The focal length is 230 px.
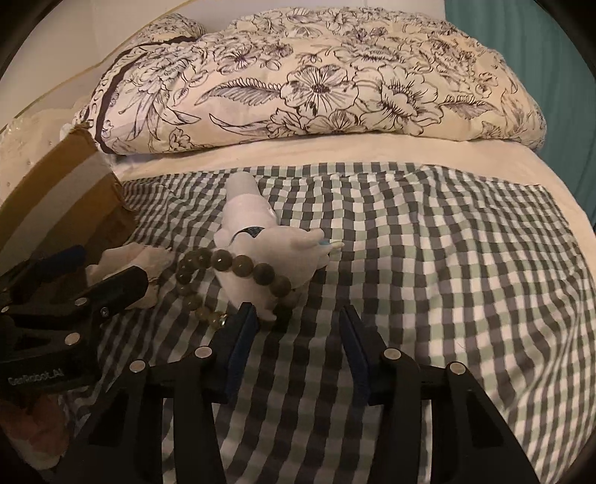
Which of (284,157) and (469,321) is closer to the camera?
(469,321)

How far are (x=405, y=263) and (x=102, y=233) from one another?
0.293m

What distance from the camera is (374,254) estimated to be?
0.159 m

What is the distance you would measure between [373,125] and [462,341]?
291 mm

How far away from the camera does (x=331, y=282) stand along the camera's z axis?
0.155 m

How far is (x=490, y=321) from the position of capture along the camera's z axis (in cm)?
10.7

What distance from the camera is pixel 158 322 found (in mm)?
148

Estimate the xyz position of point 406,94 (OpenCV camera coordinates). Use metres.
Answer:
(0.150, -0.215, 0.238)

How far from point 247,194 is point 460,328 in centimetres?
18.2

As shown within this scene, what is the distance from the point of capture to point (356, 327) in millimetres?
90

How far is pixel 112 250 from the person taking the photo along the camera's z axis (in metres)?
0.143

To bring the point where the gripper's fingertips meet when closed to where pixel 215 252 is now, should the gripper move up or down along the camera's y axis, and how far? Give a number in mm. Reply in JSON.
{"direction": "up", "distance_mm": 35}

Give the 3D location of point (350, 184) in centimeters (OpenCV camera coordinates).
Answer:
(5.0, -6.2, 21.0)

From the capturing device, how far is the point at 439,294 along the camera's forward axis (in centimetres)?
13.1

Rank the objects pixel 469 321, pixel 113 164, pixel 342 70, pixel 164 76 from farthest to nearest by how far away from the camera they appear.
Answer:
pixel 113 164 → pixel 164 76 → pixel 342 70 → pixel 469 321

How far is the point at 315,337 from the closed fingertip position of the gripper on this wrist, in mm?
18

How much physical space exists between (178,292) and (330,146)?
0.828ft

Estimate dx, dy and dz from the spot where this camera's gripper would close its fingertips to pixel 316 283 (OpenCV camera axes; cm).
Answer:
(1.2, -1.4, 2.8)

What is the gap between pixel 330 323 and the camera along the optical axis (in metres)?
0.136

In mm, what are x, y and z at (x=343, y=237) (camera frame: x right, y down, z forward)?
(36, -10, 176)

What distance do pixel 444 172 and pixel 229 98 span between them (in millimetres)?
296

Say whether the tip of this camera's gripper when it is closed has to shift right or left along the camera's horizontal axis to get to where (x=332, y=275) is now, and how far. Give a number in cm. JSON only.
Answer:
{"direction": "right", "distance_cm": 2.3}

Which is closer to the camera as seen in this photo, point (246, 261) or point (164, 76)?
point (246, 261)

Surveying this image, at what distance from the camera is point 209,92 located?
265mm

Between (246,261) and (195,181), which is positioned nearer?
(246,261)

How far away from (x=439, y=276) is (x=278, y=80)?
1.015 ft

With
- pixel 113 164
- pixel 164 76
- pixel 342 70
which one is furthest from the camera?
pixel 113 164
